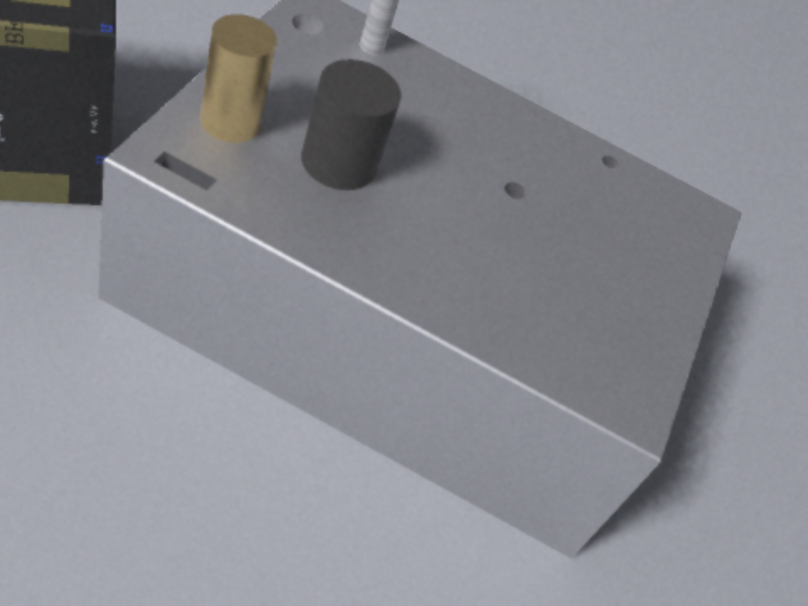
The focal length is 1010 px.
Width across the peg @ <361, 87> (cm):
1.9
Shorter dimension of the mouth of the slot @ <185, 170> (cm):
0.4
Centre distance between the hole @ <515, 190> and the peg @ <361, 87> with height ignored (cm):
4.6
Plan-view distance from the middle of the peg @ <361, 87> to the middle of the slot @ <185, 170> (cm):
3.7
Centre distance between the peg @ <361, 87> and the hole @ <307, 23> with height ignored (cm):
5.2
